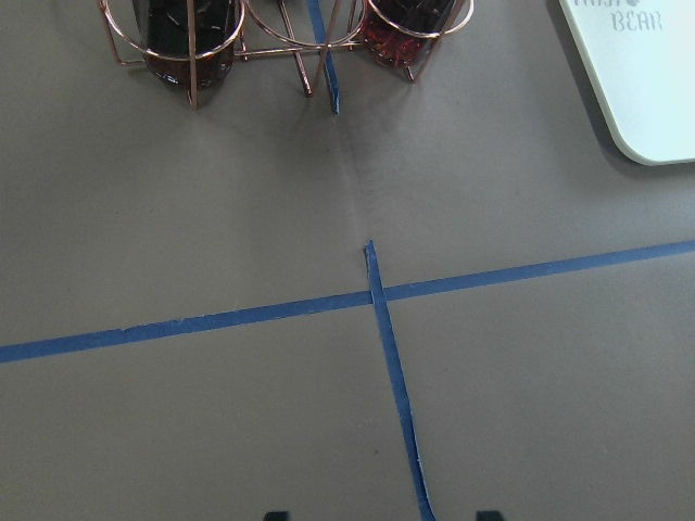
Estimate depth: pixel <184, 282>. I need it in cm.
32.7
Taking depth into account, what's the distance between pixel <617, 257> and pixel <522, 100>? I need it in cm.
15.4
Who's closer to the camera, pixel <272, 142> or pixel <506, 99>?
pixel <272, 142>
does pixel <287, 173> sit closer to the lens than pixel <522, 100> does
yes
